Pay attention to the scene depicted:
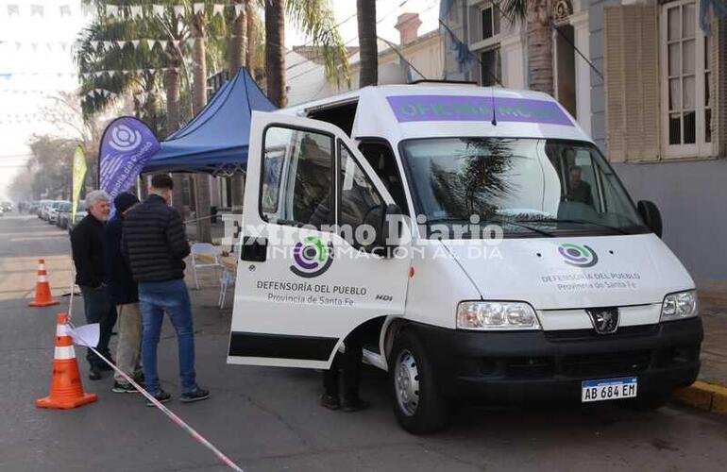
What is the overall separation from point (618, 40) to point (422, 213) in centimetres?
708

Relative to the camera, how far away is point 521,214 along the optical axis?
5289 millimetres

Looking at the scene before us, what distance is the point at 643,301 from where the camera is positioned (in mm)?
4758

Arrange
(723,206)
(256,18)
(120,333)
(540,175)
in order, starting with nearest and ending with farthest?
1. (540,175)
2. (120,333)
3. (723,206)
4. (256,18)

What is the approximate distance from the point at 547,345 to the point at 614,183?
1885 millimetres

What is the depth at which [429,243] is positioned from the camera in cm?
492

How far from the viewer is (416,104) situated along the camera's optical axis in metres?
5.62

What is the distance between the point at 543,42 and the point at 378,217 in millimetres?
4741

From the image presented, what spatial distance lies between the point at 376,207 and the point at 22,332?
21.8 ft

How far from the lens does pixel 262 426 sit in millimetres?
5531

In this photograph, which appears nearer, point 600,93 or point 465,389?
point 465,389

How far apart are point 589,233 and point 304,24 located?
37.5ft

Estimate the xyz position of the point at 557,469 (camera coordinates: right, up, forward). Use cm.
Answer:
(121, -146, 452)

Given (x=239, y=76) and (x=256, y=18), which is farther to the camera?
(x=256, y=18)

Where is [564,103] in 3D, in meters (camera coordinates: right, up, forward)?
(3.69, 2.44, 13.27)

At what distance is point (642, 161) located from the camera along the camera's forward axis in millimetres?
10914

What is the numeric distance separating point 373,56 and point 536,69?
13.9 feet

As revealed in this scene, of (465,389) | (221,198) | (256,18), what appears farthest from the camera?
(221,198)

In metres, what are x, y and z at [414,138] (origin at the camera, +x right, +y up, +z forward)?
(0.38, 0.73, 5.41)

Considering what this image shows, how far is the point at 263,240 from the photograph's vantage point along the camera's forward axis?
5.52 metres

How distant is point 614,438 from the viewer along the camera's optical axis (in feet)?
16.7

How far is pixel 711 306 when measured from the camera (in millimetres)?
9023

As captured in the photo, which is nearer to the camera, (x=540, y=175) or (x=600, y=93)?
(x=540, y=175)
